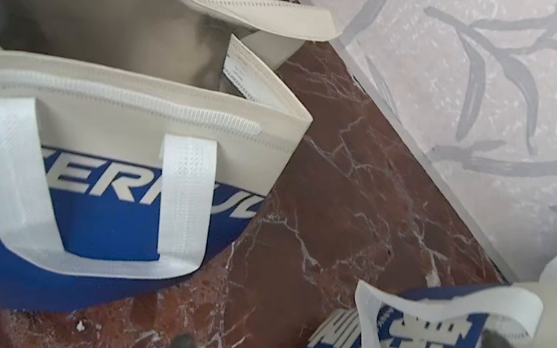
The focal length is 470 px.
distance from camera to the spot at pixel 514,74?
52.8 centimeters
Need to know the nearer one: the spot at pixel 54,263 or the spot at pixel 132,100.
the spot at pixel 132,100
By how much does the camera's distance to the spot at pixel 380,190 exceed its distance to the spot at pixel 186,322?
14.2 centimeters
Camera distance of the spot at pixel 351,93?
63.0 centimeters
